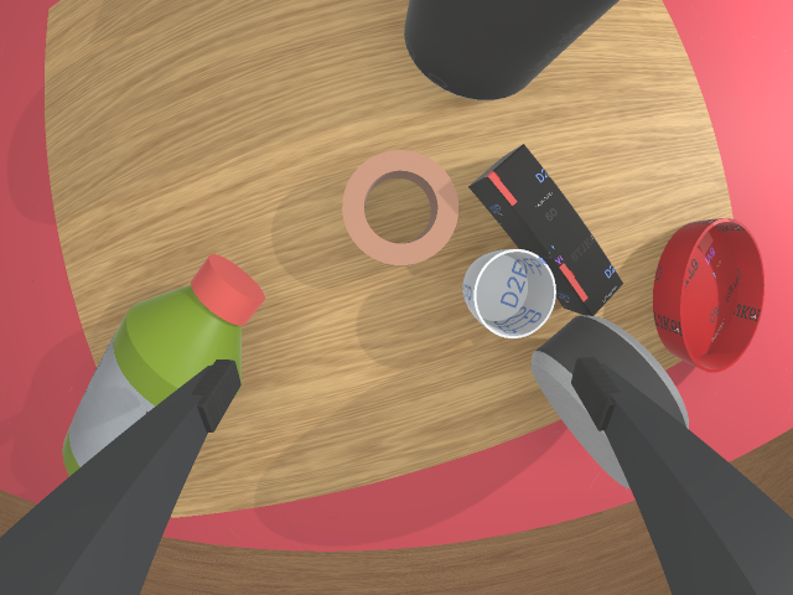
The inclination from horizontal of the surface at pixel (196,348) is 40 degrees.
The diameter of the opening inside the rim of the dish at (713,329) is 9 cm.
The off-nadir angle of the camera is 9 degrees.
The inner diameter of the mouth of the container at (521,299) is 4 cm.
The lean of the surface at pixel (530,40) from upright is 0 degrees.
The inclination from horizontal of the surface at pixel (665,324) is 86 degrees.
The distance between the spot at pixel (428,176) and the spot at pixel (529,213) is 5 cm.
